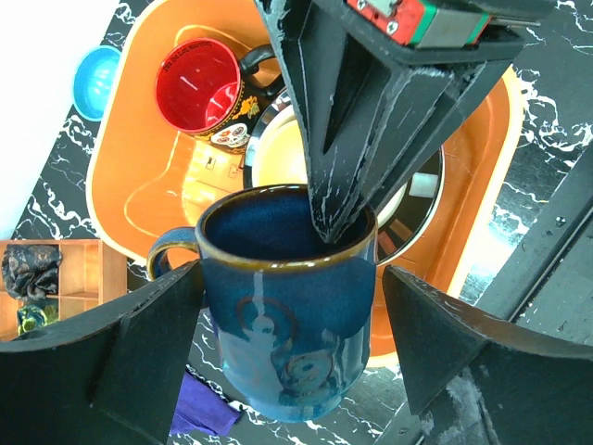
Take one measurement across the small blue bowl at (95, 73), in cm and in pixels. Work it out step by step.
Real size ≈ 11.3 cm
Edge pixels: (83, 116), (103, 46)
Size in pixels = √((103 − 83)² + (116 − 46)²) = 73 px
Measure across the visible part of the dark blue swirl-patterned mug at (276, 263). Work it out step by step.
Real size ≈ 8.6 cm
Edge pixels: (226, 197), (360, 375)
Size in pixels = √((360 − 226)² + (375 − 197)²) = 223 px
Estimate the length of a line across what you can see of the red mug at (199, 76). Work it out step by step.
Real size ≈ 11.9 cm
Edge pixels: (164, 60), (264, 106)
Size in pixels = √((264 − 164)² + (106 − 60)²) = 110 px
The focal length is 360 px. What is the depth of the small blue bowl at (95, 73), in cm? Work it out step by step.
Depth = focal length × real size / size in pixels = 360 × 11.3 / 73 = 55.7 cm
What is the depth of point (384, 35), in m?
0.079
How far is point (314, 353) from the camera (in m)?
0.116
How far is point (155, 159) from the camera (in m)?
0.456
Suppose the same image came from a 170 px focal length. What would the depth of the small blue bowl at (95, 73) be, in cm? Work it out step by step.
Depth = focal length × real size / size in pixels = 170 × 11.3 / 73 = 26.3 cm
